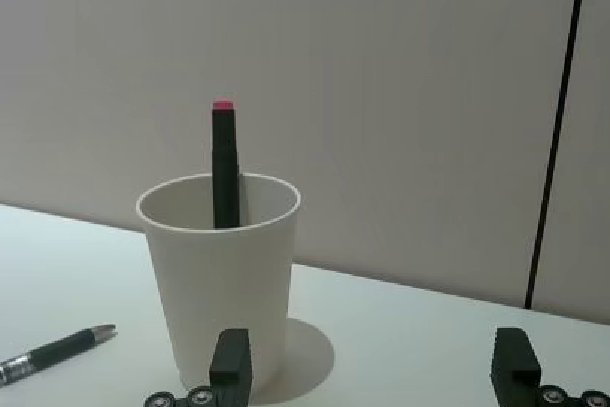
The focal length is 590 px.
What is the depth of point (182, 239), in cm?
27.7
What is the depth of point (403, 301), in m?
0.438
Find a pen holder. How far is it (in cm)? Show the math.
Pixel: (221, 276)
Edge pixels: (157, 279), (288, 282)
Apparent size = √((288 − 157)² + (282 − 279)²) = 131 px
Real size ≈ 6.8 cm
Depth = focal length × real size / apparent size = 590 × 6.8 / 131 = 30.6 cm
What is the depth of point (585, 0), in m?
0.348
